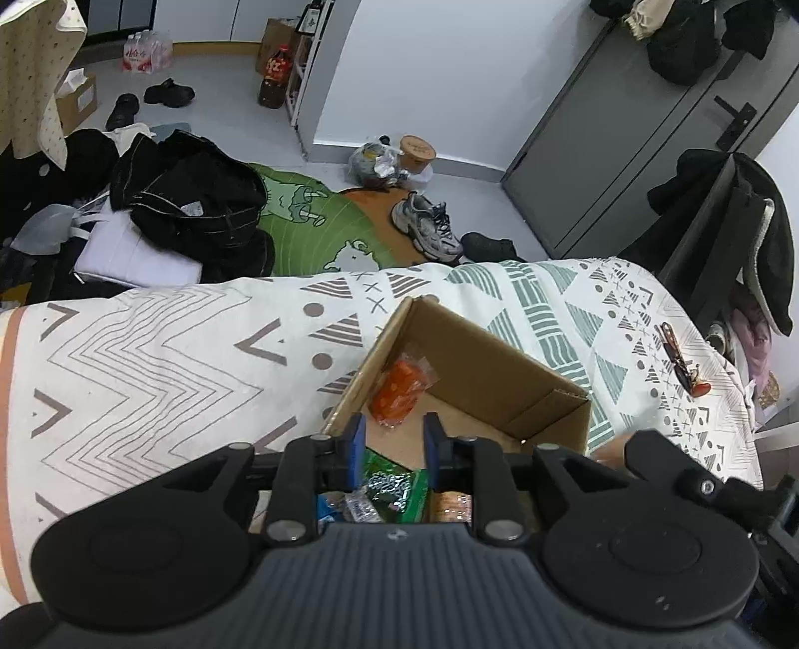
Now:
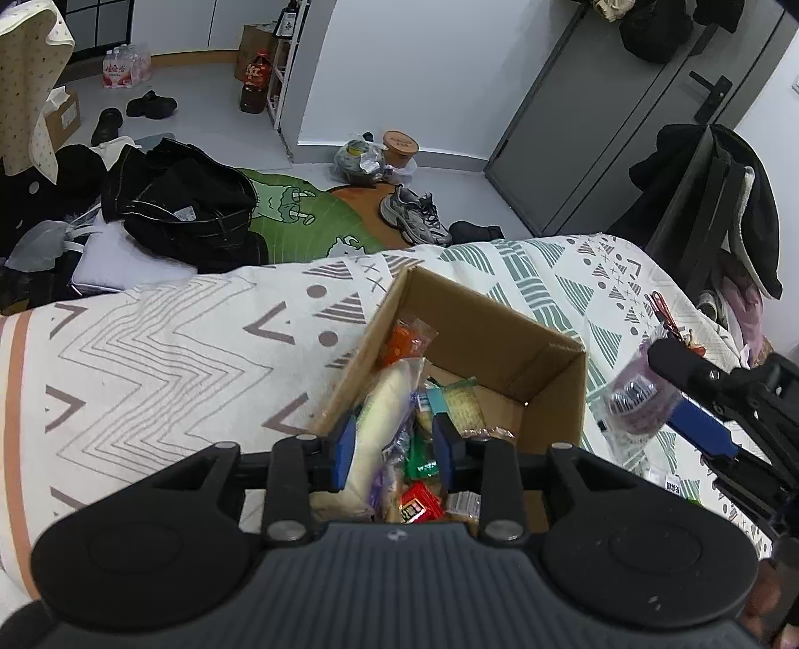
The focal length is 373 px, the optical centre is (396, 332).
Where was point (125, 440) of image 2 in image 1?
[109, 453]
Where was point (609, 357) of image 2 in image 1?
[613, 391]
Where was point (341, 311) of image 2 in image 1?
[338, 333]
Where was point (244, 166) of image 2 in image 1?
[257, 162]
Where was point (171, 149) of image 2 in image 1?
[183, 141]
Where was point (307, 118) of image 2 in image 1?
[325, 117]
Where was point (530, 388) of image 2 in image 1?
[529, 427]
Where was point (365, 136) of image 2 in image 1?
[382, 139]
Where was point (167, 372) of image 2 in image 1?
[154, 385]
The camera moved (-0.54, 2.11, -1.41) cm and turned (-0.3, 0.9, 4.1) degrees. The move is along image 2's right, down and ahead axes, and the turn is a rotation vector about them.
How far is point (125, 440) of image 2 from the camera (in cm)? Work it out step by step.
Match in image 1: (109, 453)
Lens distortion: too large to triangulate
Depth by eye: about 20.0 cm
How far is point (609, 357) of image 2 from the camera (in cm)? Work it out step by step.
Match in image 1: (613, 391)
Lens distortion: too large to triangulate
Depth by eye: about 42.3 cm
